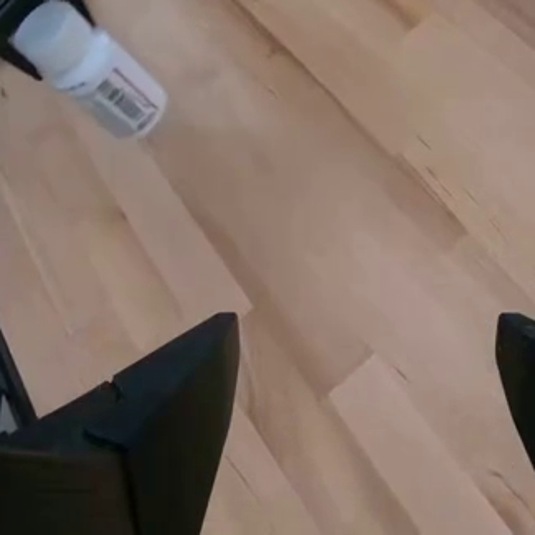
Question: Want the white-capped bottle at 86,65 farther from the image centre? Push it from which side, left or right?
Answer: right

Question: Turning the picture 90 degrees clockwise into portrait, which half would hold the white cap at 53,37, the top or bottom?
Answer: top

